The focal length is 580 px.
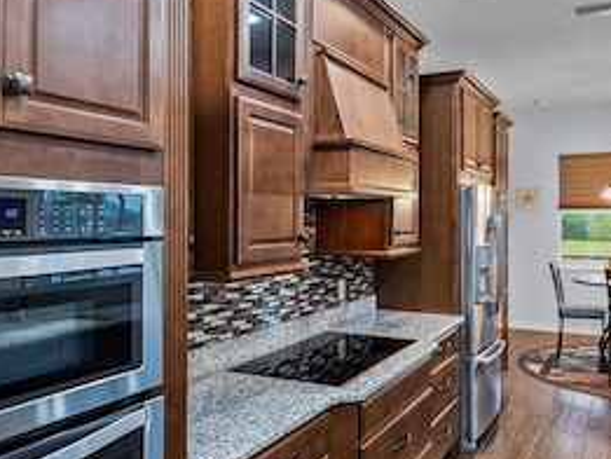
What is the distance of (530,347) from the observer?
6.77 metres

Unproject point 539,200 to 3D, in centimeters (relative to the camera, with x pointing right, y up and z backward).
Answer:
(314, 39, -765)

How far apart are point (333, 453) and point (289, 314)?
103 cm

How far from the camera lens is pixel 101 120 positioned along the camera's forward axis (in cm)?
124

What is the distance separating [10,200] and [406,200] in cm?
247

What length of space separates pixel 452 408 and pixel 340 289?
994 mm

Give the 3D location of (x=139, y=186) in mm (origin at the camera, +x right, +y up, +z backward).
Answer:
(-366, 96, -1323)

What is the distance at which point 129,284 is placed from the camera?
1.28 m

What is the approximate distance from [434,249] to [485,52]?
85.7 inches

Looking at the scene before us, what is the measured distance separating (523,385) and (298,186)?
3913mm

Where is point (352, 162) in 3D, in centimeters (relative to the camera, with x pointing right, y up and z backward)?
(20, 28, -242)

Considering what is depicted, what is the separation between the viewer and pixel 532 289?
7652 millimetres

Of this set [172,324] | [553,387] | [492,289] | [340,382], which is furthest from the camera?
[553,387]

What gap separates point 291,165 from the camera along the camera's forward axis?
2.27 meters

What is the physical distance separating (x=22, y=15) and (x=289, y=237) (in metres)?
1.31

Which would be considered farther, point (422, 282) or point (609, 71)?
point (609, 71)

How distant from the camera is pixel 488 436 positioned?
4037 mm

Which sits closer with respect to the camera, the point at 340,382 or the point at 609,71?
the point at 340,382

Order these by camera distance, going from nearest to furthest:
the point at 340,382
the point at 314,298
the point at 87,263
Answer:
1. the point at 87,263
2. the point at 340,382
3. the point at 314,298

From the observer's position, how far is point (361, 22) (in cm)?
289

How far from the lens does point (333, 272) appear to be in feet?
11.7

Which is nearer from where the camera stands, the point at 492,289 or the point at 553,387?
the point at 492,289

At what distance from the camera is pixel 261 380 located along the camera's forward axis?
2.32 meters
